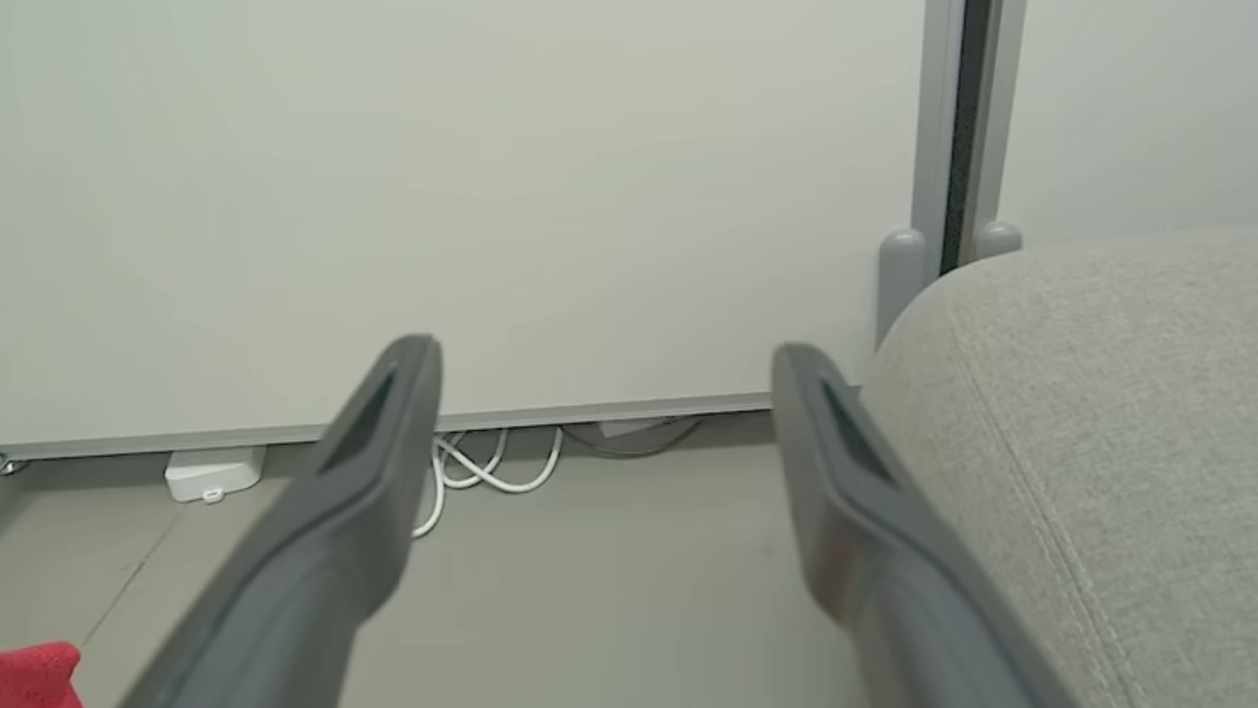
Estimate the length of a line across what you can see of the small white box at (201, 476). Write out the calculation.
True size ≈ 9.7 cm
Endpoints: (166, 478), (260, 473)
Size in the image = √((260 − 166)² + (478 − 473)²) = 94 px
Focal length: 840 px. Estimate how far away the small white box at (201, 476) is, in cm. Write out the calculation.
Depth = focal length × true size ÷ size in the image = 840 × 9.7 ÷ 94 = 86.7 cm
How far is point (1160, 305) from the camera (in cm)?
36.6
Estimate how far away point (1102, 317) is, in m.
0.37
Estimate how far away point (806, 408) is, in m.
0.09
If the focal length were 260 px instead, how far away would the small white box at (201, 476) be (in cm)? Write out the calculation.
Depth = focal length × true size ÷ size in the image = 260 × 9.7 ÷ 94 = 26.8 cm
